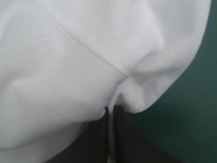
Seen from the camera, pixel (129, 82) lies at a depth of 12 centimetres.
The depth of the T-shirt near (78, 67) is 12 centimetres.
The direct distance between the T-shirt near (78, 67) and pixel (196, 95) works out to 9 centimetres.
The distance between the lens and pixel (55, 124) is 11 centimetres.
Judging by eye, pixel (196, 9) is 12 centimetres from the camera.
Pixel (196, 95) lies at roughly 12 centimetres from the camera.
Along the camera's viewing axis, pixel (145, 96) is 12 centimetres out.
Along the camera's viewing axis, pixel (211, 8) is 12 centimetres out.
